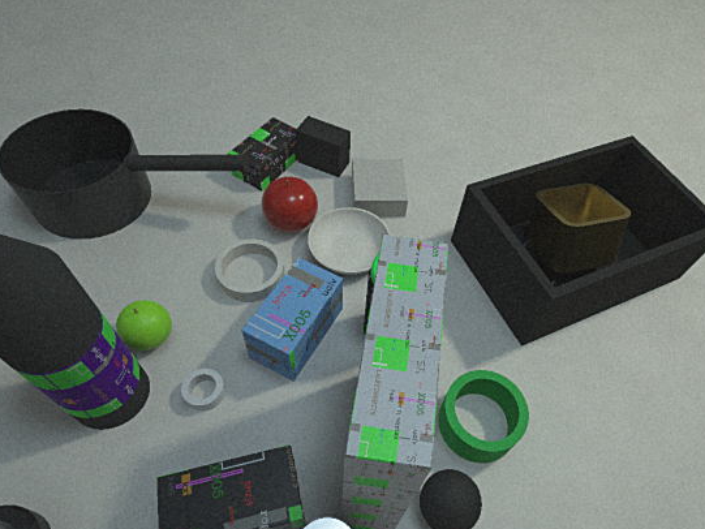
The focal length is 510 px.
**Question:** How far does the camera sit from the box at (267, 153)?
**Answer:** 0.815 m.

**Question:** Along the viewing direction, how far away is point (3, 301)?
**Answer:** 0.406 m.

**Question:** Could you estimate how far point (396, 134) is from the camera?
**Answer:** 0.927 m.

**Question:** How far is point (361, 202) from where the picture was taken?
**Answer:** 0.780 m.

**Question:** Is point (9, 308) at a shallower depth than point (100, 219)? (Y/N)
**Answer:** Y.

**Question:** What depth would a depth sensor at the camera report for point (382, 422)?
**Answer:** 0.329 m.

